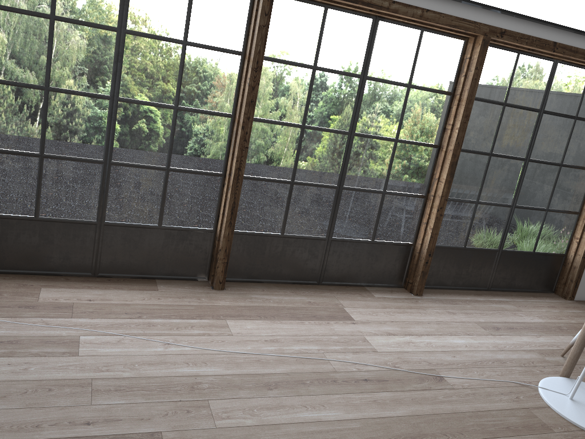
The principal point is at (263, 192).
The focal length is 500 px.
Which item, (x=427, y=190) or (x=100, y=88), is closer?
(x=100, y=88)

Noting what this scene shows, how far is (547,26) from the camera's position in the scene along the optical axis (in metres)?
4.00

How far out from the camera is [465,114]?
3.99m

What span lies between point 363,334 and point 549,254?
2.54m

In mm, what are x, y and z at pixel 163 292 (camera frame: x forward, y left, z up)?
(3545, 702, -706)

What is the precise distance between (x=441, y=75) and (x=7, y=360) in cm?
354

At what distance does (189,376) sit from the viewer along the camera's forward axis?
265 cm

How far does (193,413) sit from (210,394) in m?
0.17

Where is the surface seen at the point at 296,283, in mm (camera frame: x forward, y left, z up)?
(4113, -270, -744)

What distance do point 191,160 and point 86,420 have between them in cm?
186

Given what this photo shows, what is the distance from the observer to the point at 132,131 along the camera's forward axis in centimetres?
341

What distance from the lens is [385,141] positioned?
4.01m

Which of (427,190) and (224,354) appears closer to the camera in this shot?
(224,354)

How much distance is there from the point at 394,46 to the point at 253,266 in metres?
1.99

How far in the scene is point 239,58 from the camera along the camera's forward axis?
3490 mm

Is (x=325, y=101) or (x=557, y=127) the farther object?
(x=557, y=127)

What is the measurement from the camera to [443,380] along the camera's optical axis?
10.0 feet

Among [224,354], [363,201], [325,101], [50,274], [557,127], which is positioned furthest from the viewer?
[557,127]

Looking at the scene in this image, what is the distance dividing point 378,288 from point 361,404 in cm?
176

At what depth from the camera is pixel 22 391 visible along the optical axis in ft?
7.62

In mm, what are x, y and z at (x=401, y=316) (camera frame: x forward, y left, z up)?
(3860, -1058, -947)

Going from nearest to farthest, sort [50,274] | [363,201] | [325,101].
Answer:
[50,274] < [325,101] < [363,201]

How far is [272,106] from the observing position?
3.65 meters
